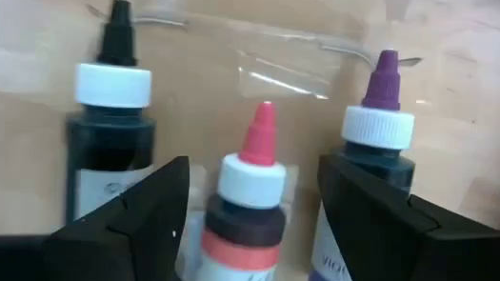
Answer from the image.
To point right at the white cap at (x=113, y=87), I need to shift 5.4cm left and 2.7cm up.
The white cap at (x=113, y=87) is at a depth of 11.4cm.
